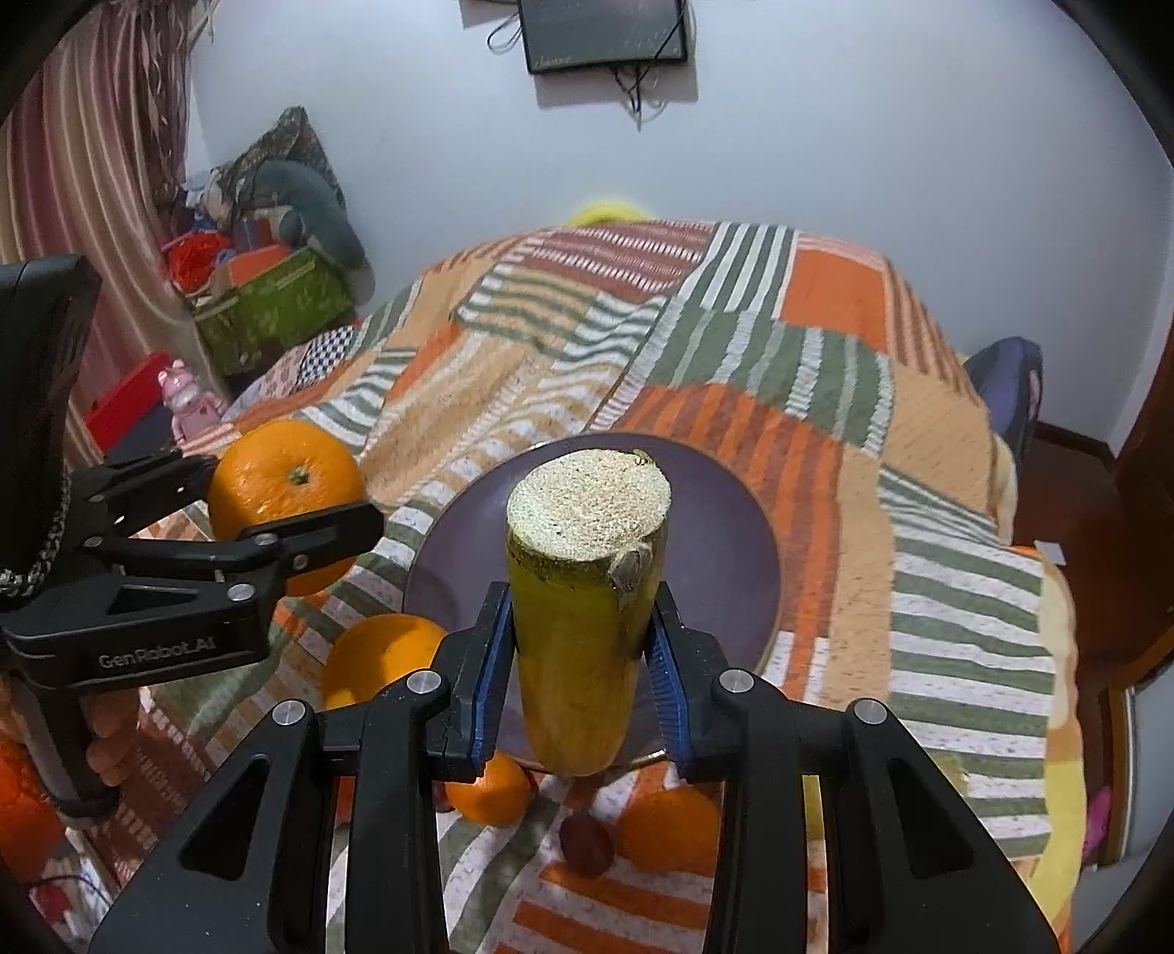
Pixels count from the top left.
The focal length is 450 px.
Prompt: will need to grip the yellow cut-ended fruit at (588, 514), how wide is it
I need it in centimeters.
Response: 3 centimeters.

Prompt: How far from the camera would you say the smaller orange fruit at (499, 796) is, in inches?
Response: 5 inches.

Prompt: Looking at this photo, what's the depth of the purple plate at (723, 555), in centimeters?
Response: 21 centimeters.

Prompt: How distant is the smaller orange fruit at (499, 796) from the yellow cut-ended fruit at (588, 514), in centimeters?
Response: 13 centimeters.

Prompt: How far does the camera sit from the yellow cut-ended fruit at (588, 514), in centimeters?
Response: 9 centimeters.

